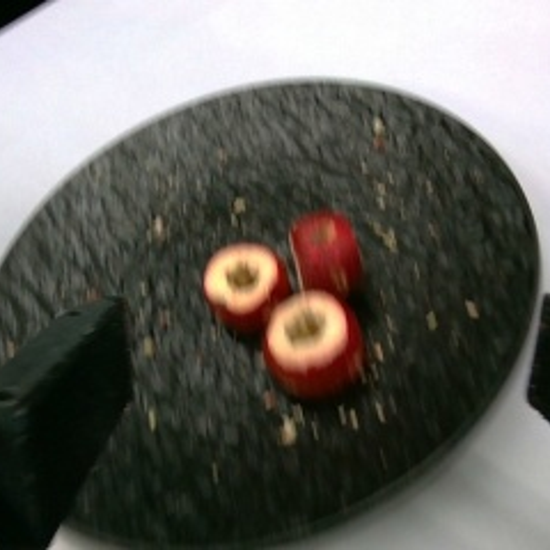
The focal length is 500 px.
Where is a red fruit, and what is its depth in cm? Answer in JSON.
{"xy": [244, 280], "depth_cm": 17.5}
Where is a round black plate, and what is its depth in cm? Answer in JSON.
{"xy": [237, 466], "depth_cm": 14.5}
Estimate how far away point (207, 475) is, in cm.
14.5
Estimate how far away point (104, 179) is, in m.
0.238
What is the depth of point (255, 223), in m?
0.209
